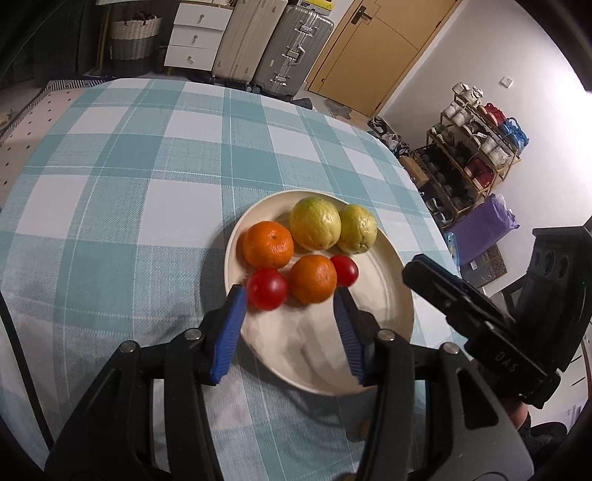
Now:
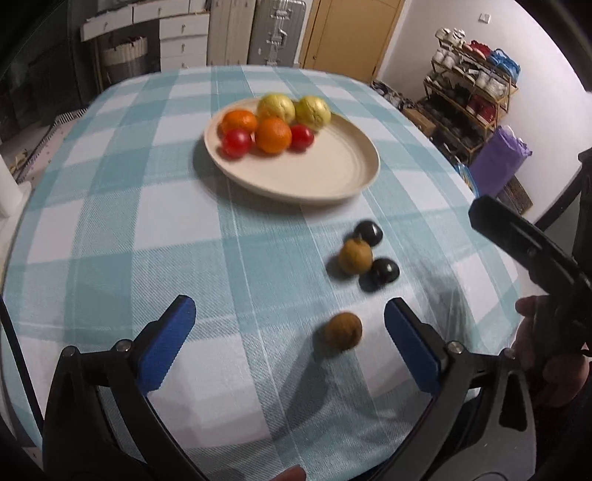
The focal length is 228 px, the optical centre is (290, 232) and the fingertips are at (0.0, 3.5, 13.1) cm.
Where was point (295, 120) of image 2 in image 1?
[338, 243]
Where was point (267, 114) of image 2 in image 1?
[308, 237]
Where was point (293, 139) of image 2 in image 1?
[337, 284]
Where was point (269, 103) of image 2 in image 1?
[311, 219]
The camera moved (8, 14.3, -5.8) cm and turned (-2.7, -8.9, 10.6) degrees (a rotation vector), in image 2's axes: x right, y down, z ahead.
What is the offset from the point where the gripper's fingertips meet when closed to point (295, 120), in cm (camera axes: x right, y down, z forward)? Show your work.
Same point in image 1: (338, 243)
Lens distortion: too large to triangulate
Depth by eye: about 30.3 cm
Right of the camera: about 0.7 cm
Down from the camera: about -16.3 cm
Offset = (right, down, depth) - fingertips = (0.7, -16.3, 30.3) - (0.0, 3.5, 13.1) = (0.7, -19.8, 17.2) cm
Would the fingertips close on that exact spot? no
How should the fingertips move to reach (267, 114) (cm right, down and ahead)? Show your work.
Same point in image 1: (308, 237)
Lens distortion: too large to triangulate
Depth by eye: about 27.5 cm
Right of the camera: about -3.2 cm
Down from the camera: about -15.8 cm
Offset = (right, down, depth) - fingertips = (-3.2, -15.8, 27.5) - (0.0, 3.5, 13.1) = (-3.2, -19.3, 14.4) cm
Would the fingertips close on that exact spot? no
